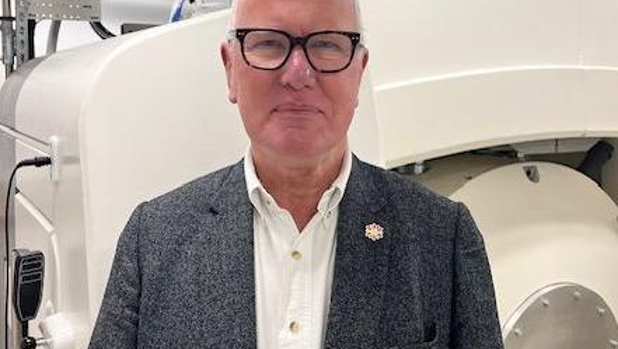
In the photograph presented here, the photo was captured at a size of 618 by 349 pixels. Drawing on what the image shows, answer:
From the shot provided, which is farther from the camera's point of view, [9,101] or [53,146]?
[9,101]

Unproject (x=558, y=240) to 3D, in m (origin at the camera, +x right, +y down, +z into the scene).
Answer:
(0.55, 0.14, 1.45)

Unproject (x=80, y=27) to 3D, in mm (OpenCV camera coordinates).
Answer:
(-814, -525, 2371)

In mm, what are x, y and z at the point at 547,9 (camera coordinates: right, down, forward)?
(461, -320, 1280)

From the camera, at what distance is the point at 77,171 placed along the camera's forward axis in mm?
875

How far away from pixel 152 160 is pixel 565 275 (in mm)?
959

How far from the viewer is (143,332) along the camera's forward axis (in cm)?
75

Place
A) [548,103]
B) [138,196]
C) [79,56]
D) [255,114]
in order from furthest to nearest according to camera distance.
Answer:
[548,103] > [79,56] > [138,196] > [255,114]

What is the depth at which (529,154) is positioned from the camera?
5.06ft

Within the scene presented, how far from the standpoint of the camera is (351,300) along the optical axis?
2.43 ft

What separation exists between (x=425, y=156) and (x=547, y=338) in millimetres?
546

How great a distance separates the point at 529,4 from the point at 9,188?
1100 millimetres

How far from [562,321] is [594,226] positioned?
0.26 meters

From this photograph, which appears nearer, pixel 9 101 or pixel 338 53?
pixel 338 53

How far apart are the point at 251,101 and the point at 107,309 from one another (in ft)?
0.95

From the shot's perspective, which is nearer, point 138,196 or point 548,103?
point 138,196

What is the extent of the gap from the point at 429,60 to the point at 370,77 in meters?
0.14

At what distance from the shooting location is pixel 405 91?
1110 mm

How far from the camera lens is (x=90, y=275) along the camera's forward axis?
87 cm

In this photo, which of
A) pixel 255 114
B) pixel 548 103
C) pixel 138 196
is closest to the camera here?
pixel 255 114

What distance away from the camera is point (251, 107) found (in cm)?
72

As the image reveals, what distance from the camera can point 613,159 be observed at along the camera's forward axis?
1897 millimetres

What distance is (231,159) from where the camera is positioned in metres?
0.98
